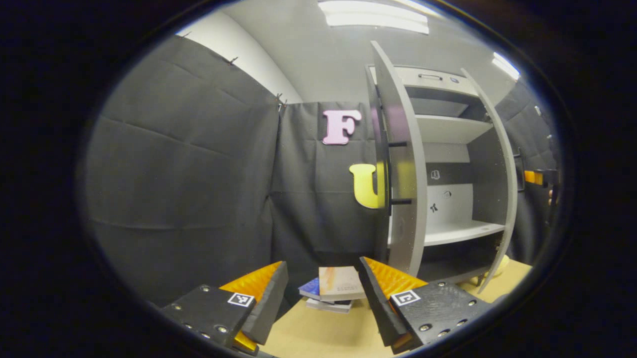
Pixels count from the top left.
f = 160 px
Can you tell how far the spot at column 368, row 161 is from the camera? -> Around 98 cm.
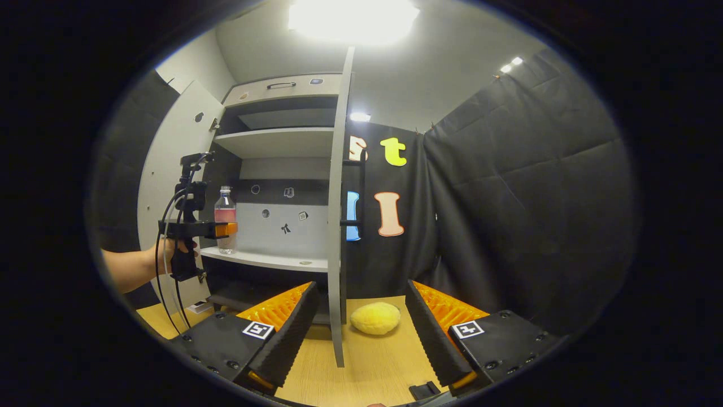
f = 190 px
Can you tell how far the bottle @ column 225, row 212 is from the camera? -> Around 48 cm.
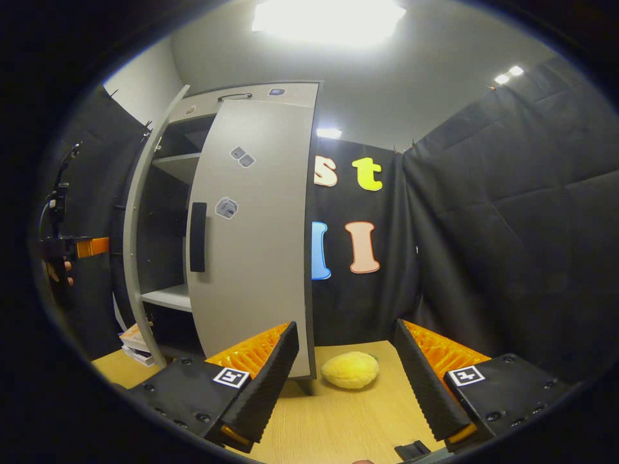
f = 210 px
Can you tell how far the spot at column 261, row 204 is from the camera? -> Around 35 cm.
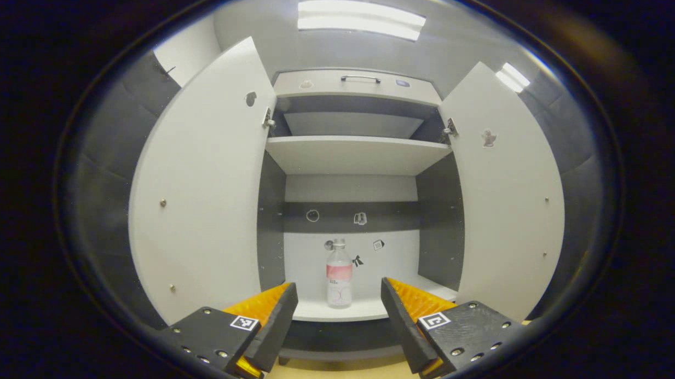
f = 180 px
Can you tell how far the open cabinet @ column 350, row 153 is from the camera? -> Around 48 cm.
